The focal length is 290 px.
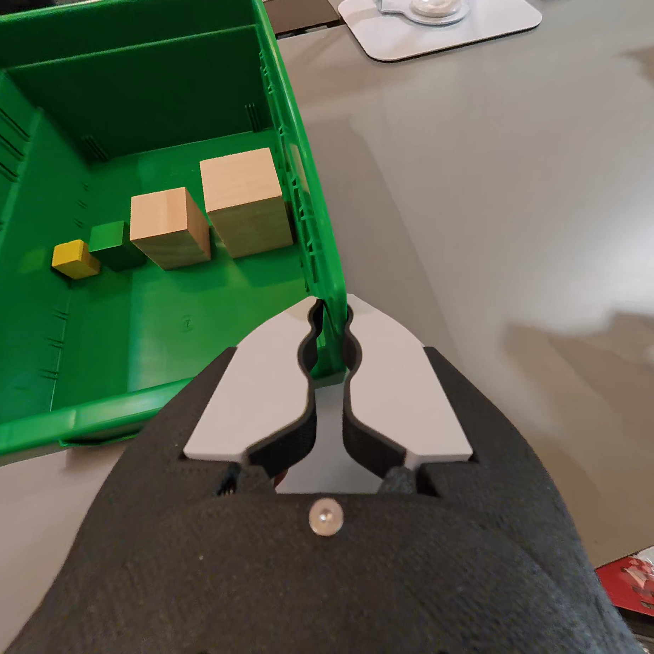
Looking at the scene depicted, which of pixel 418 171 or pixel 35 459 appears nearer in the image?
pixel 35 459

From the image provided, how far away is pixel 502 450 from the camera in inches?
2.51

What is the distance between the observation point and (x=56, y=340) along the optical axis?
206 millimetres

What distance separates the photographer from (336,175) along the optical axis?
10.40 inches

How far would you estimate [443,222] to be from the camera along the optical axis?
0.235 metres

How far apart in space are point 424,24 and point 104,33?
14.12 inches

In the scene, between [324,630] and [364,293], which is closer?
[324,630]

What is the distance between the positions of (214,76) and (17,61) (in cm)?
14.0

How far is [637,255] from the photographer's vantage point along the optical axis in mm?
210

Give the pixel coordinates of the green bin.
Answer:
(315,262)

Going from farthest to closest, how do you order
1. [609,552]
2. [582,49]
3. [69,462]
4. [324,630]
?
[582,49] → [69,462] → [609,552] → [324,630]

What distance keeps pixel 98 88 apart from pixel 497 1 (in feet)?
1.601

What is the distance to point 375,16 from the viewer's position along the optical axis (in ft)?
1.200

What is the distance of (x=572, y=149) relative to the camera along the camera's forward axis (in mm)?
256

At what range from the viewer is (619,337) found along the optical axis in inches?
7.37

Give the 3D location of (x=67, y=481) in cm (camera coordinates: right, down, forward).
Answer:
(-15.7, 9.3, 17.7)

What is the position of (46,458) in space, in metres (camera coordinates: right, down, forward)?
(-0.176, 0.082, 0.183)

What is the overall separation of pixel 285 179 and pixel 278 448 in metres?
0.203
